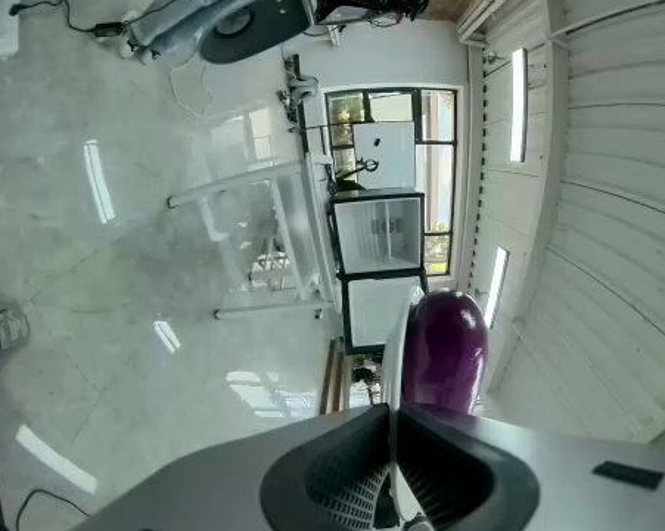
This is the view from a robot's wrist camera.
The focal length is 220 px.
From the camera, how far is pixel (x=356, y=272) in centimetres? 122
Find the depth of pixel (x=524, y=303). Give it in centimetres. 204
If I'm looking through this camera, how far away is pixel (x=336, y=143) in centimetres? 355
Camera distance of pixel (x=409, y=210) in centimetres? 119
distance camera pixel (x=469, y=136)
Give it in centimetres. 299
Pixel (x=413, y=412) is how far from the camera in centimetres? 8
